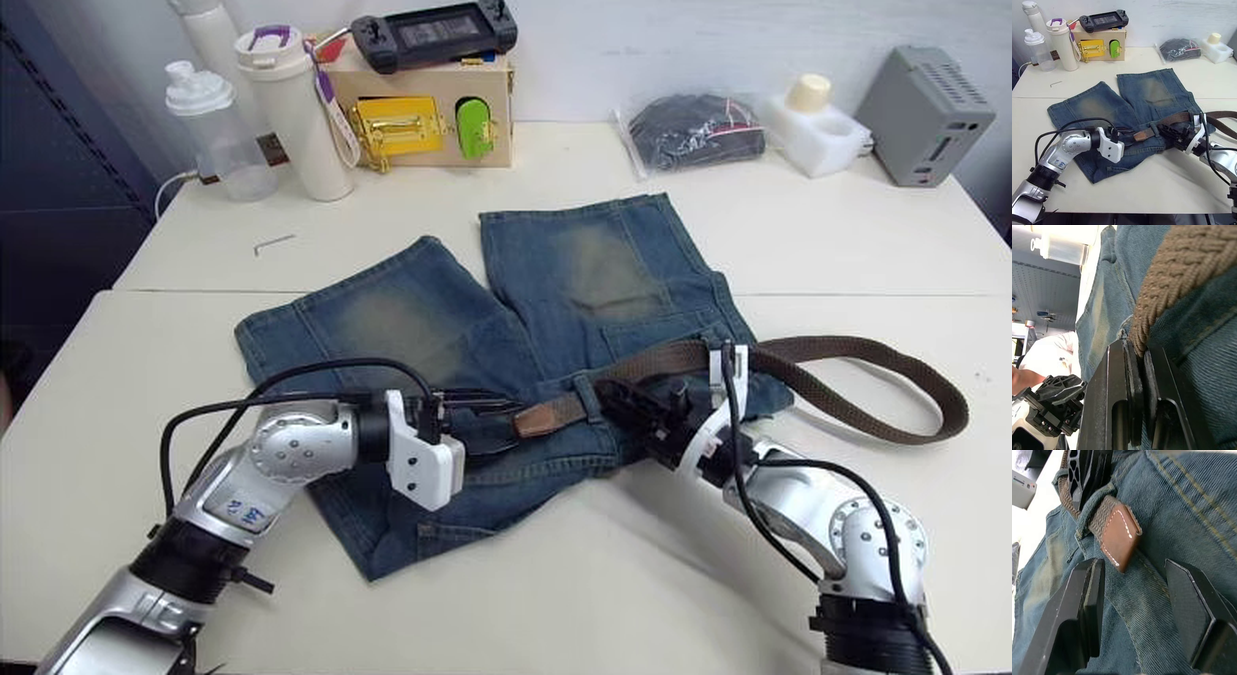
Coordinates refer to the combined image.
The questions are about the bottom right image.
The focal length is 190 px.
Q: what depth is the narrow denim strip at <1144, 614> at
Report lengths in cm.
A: 10.5 centimeters
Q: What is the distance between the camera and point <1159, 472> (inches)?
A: 4.3 inches
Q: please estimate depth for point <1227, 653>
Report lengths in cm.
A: 5.7 centimeters
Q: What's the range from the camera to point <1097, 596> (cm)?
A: 6.4 centimeters
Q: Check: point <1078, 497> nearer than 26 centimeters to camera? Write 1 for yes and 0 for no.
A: 1
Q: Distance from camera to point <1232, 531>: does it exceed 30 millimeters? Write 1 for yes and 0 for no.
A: 1
